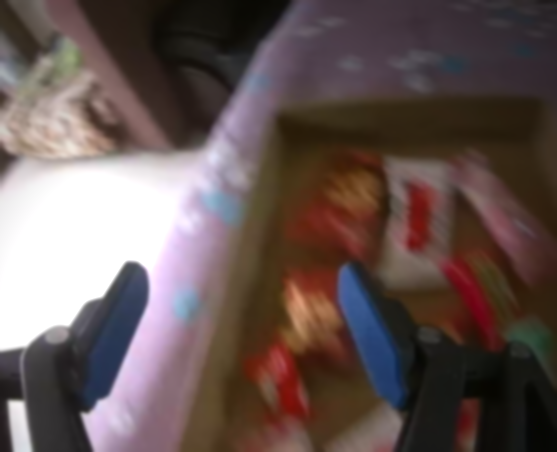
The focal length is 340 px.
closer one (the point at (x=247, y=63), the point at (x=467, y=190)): the point at (x=467, y=190)
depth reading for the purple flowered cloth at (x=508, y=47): 23.2 cm
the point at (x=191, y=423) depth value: 14.3 cm
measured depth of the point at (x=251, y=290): 19.5 cm
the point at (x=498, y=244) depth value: 15.9 cm
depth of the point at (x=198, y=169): 26.3 cm
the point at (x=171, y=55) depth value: 112.2 cm
